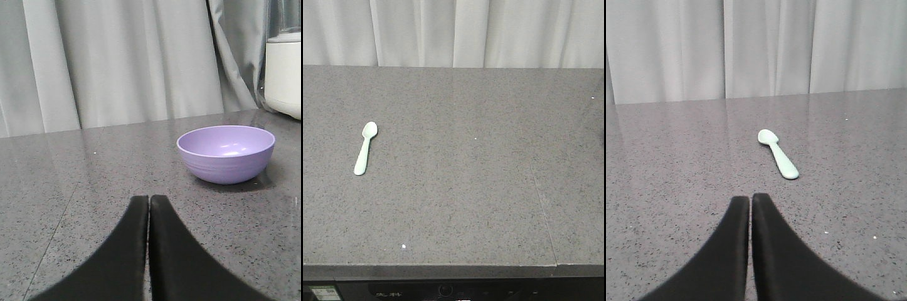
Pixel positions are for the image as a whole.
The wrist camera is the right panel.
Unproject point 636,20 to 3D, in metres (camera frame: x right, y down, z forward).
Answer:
(-0.272, -0.295, 0.693)

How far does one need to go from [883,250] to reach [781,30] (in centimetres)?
60.5

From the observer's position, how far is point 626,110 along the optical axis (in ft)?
2.276

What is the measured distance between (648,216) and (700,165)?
0.401 ft

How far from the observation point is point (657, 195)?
1.204 feet

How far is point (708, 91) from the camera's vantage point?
782 millimetres

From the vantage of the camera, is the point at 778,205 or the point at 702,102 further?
the point at 702,102

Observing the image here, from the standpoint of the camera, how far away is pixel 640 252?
28.1cm

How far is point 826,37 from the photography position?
781 mm

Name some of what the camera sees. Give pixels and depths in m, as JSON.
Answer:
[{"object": "spoon", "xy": [778, 153], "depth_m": 0.449}]

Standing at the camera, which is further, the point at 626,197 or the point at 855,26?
the point at 855,26

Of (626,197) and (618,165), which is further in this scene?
(618,165)

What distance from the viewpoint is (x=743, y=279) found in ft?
0.226

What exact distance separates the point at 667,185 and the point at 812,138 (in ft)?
0.850

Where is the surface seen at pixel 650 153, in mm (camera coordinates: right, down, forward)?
(-162, 6, 474)

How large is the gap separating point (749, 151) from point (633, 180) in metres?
0.174

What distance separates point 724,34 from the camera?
2.409ft

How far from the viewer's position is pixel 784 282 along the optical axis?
0.067 meters
